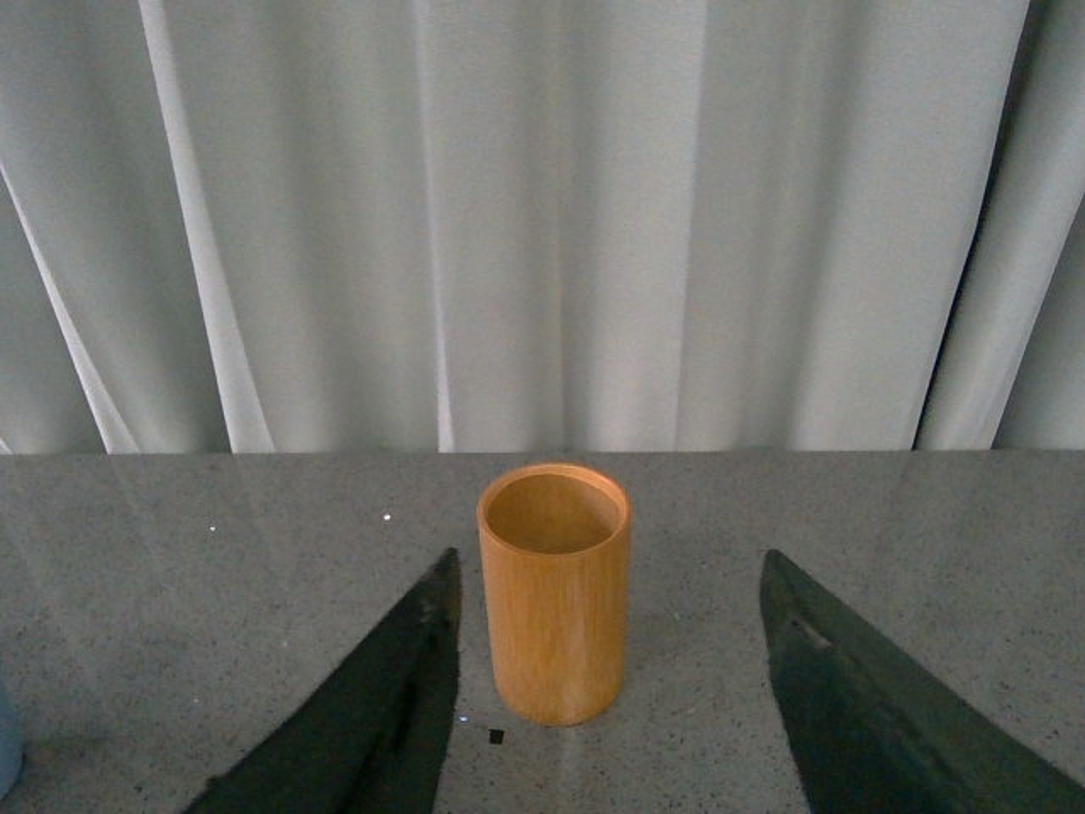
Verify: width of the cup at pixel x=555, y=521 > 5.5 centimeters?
yes

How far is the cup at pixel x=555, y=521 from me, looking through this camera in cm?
41 centimeters

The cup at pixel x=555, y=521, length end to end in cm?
15 centimeters

